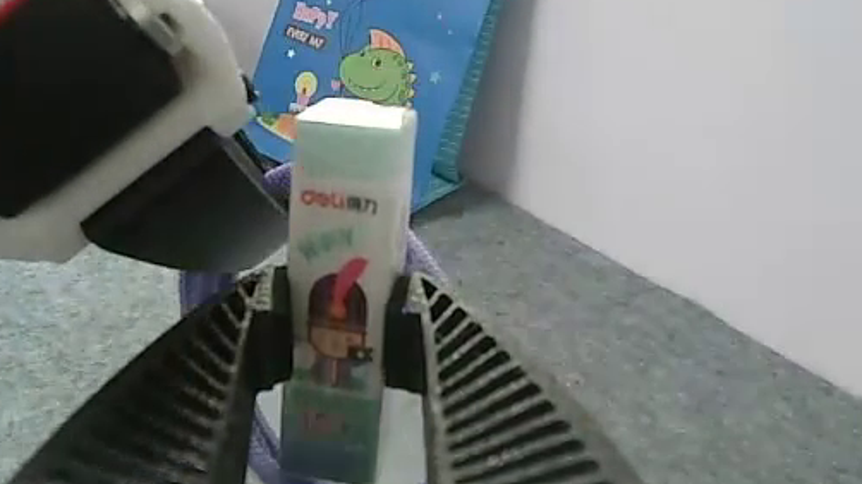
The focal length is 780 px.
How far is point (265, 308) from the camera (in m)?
0.115
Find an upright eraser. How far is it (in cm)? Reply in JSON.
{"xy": [349, 193], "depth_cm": 12.2}
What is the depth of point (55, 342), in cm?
41.3
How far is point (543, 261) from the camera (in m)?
0.513
